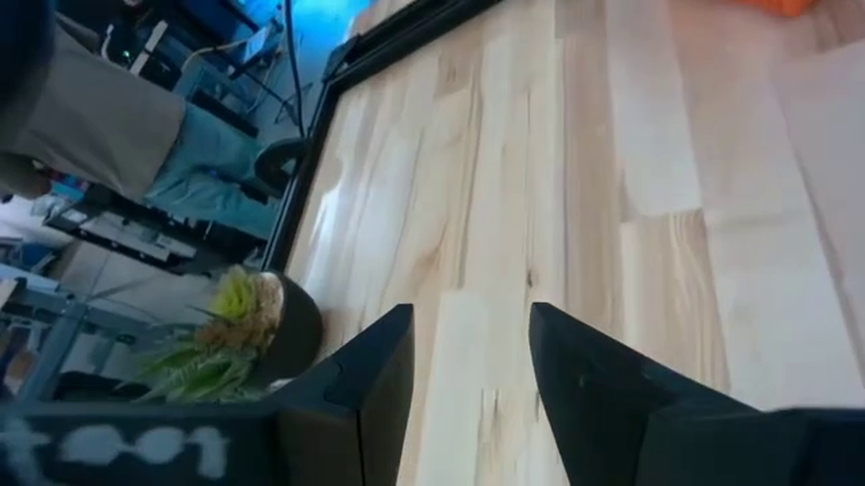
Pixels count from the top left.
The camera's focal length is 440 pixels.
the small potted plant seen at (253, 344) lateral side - left
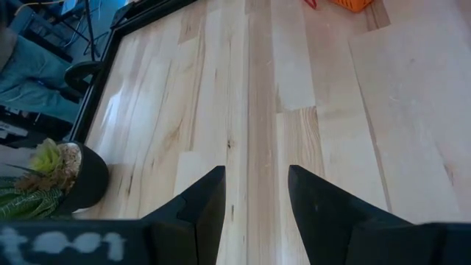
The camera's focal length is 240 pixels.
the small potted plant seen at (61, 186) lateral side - left
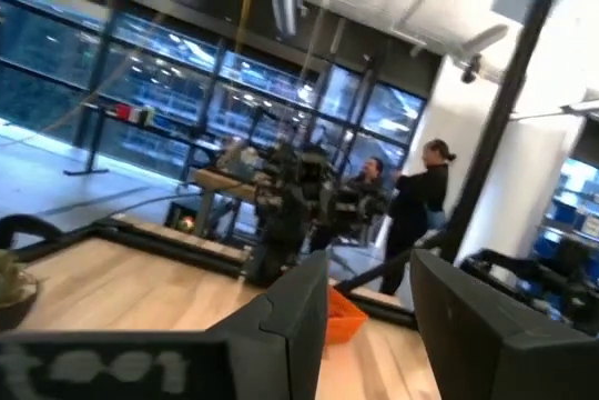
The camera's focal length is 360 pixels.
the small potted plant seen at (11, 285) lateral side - left
